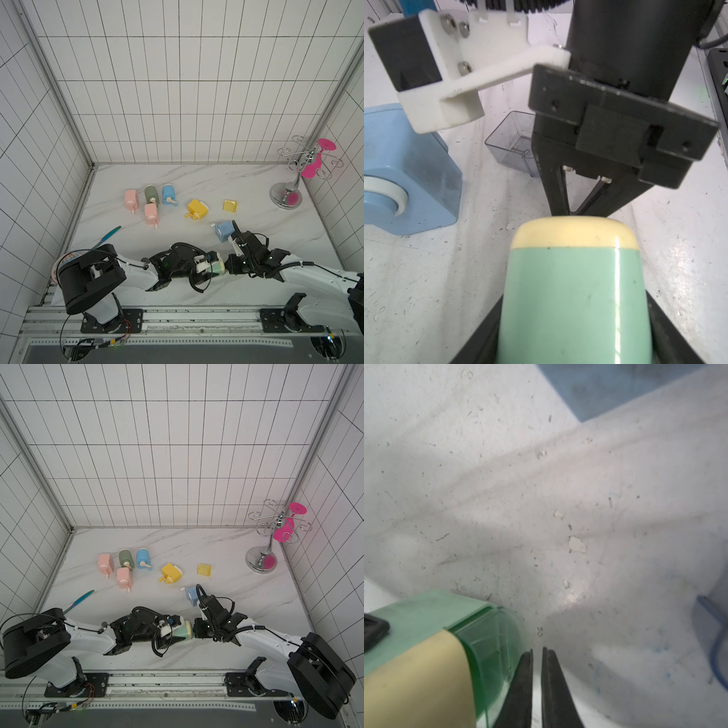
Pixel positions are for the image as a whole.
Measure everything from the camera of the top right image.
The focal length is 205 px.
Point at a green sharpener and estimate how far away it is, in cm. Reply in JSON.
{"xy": [574, 299], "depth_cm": 6.4}
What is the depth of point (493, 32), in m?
0.092
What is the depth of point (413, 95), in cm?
9.5
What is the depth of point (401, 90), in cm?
9.4
